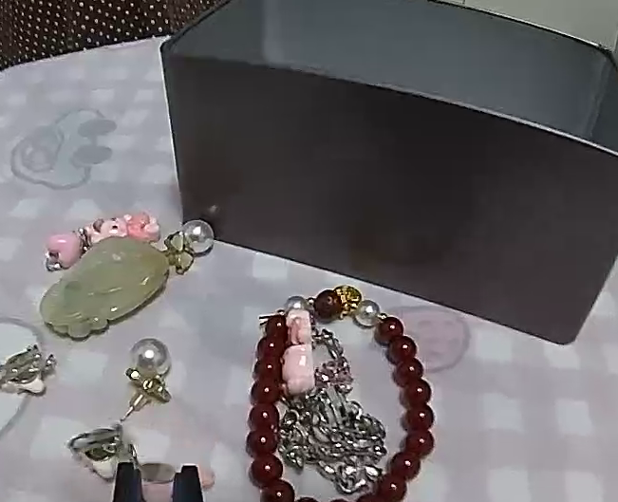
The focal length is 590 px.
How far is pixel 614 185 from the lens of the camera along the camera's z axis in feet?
0.455

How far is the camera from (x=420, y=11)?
215mm

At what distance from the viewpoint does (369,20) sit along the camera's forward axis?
22.3 cm

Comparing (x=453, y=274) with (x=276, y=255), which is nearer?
(x=453, y=274)

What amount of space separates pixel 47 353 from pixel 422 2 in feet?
0.608

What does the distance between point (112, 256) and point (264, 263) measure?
1.96 inches

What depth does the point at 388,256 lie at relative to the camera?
181 millimetres

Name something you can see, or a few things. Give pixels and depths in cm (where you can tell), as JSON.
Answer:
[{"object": "small pink charm", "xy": [157, 491], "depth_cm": 12.9}, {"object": "pearl stud earring", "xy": [150, 365], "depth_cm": 15.4}, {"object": "dark red bead bracelet", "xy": [340, 413]}, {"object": "open grey metal box", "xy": [402, 195], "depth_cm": 16.5}, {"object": "pale green jade pendant", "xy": [103, 294], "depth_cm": 16.9}, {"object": "small silver clip", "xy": [24, 370], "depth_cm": 14.7}]

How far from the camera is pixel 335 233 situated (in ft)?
0.597

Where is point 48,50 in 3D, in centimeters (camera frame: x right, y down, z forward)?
(-30.7, -26.2, 65.3)

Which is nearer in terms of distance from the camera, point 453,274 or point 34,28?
point 453,274

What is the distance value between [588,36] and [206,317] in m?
1.339

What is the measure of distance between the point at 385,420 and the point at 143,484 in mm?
65

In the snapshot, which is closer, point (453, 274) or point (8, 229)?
point (453, 274)

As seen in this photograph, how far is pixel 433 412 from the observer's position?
0.149 m

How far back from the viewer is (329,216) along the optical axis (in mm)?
179

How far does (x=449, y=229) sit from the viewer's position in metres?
0.166

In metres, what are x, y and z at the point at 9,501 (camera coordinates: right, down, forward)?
(-0.073, 0.062, 0.122)
